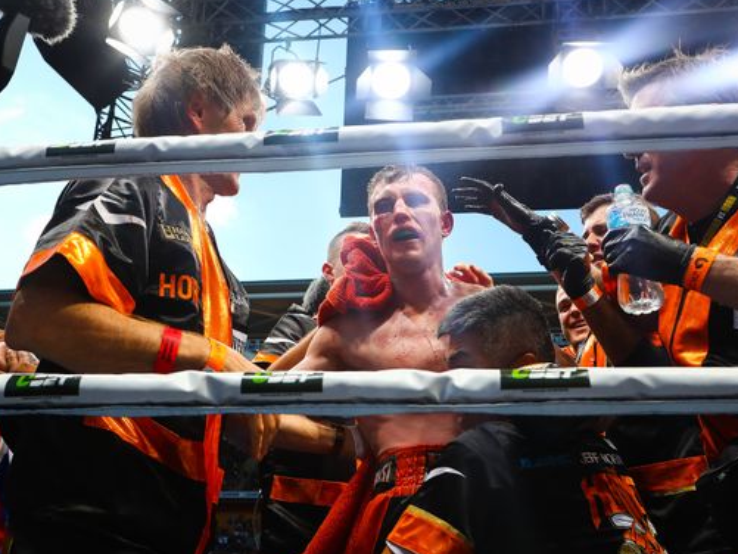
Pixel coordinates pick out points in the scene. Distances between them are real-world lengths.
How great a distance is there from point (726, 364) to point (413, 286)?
112 centimetres

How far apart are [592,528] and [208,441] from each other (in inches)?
32.1

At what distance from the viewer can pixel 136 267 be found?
5.67 feet

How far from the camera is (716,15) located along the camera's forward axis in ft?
30.8

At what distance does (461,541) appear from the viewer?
5.71 ft

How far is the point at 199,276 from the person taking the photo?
185 centimetres

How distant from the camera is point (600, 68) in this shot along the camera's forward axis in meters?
9.12

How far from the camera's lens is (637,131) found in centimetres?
135

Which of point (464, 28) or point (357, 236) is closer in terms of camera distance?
point (357, 236)

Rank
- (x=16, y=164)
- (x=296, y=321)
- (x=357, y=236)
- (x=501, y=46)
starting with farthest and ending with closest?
(x=501, y=46) → (x=296, y=321) → (x=357, y=236) → (x=16, y=164)

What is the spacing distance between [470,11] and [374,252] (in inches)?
299

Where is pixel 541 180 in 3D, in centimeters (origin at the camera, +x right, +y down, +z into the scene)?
(203, -113, 1007)

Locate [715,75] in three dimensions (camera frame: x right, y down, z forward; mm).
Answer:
(825, -479, 2050)

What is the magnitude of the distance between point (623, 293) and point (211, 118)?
1223 mm

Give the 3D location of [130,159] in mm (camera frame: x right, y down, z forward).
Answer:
(-410, -201, 1463)

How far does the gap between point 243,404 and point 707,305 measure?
1057 mm

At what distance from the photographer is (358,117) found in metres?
10.0

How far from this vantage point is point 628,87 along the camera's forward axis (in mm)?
2269

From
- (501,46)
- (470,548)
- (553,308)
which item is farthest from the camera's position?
(553,308)

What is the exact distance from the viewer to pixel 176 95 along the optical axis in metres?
2.09

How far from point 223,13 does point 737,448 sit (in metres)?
9.05

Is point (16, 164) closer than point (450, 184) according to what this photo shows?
Yes

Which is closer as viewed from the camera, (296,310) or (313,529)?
(313,529)
